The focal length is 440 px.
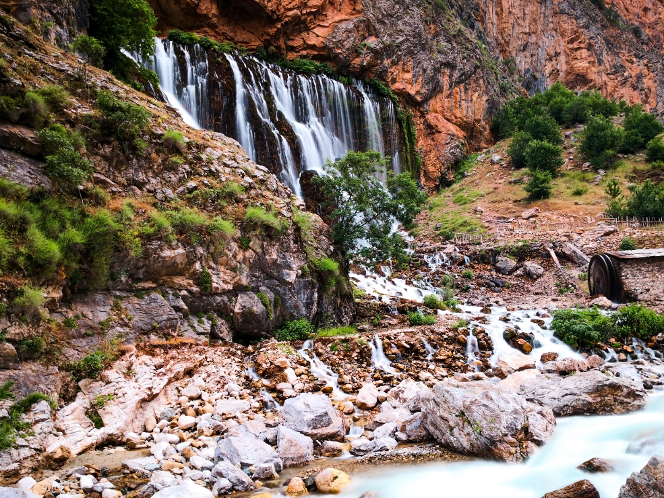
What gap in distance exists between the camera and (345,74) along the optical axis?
38.0m

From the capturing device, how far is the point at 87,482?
6.29 meters

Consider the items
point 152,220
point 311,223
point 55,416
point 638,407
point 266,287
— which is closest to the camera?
point 55,416

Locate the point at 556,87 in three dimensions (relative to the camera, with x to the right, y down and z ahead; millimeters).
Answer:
(25687, -18429, 49065)

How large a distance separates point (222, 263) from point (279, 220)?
2435 mm

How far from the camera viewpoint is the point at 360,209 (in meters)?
17.1

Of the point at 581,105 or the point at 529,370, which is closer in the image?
the point at 529,370

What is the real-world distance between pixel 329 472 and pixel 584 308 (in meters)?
16.8

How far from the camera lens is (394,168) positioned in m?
39.3

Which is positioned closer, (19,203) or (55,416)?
(55,416)

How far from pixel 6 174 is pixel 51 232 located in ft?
4.78

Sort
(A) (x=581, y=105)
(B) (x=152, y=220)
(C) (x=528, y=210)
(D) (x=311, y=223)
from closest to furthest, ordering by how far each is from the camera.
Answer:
(B) (x=152, y=220), (D) (x=311, y=223), (C) (x=528, y=210), (A) (x=581, y=105)

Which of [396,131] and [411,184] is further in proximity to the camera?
[396,131]

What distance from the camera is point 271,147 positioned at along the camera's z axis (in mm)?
27783

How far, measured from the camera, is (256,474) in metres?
6.80

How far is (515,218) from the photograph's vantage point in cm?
3439

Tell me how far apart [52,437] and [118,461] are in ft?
4.02

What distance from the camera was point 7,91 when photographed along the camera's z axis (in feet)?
33.1

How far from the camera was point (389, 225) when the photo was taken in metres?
17.9

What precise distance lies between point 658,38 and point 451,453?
8566cm

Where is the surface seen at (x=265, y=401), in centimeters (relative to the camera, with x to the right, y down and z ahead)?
(-148, 339, 971)

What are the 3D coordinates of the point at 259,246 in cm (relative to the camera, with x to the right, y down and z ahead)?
(-222, -6, 1342)

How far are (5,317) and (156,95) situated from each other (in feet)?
51.0
